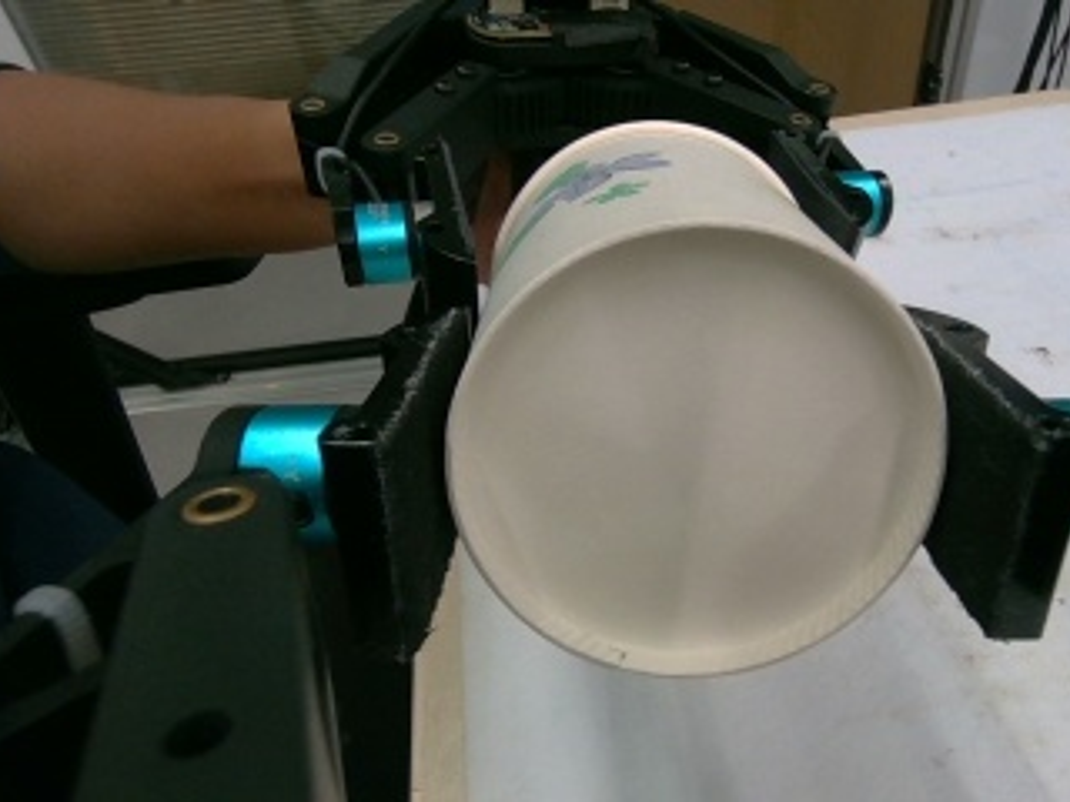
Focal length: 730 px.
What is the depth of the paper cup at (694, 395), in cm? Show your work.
Real size ~ 5.4 cm
Opposite edges: (499, 591), (840, 251)
Size in pixels = sqrt((840 - 499)**2 + (591 - 251)**2) = 482 px
Depth = focal length * real size / size in pixels = 730 * 5.4 / 482 = 8.2 cm
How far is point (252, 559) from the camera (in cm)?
6.1
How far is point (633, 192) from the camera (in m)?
0.086
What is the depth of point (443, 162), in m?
0.144
